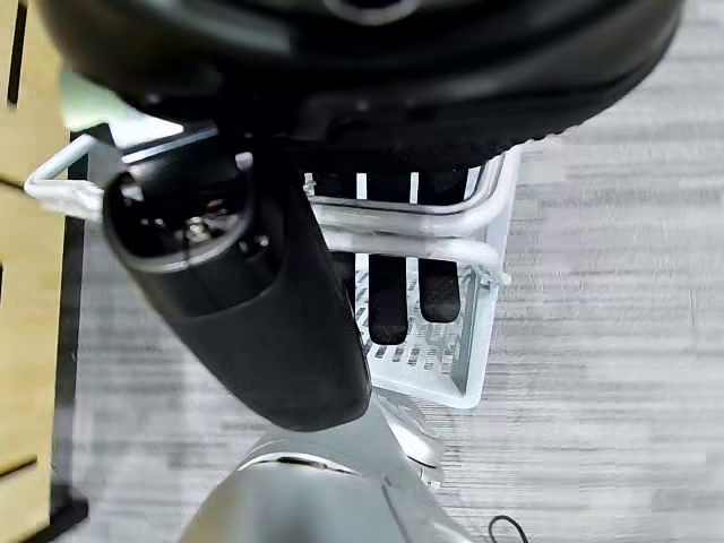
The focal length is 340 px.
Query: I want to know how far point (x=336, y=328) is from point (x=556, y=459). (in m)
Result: Around 0.691 meters, point to point.
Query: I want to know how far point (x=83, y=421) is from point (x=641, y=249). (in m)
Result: Around 1.092 meters, point to point.
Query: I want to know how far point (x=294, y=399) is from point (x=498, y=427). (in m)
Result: Around 0.630 meters, point to point.
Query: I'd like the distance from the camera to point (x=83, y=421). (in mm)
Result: Roughly 667 millimeters from the viewpoint.
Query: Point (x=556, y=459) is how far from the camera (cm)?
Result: Its depth is about 59.2 centimeters.
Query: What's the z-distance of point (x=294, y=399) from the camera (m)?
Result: It's roughly 0.078 meters from the lens.
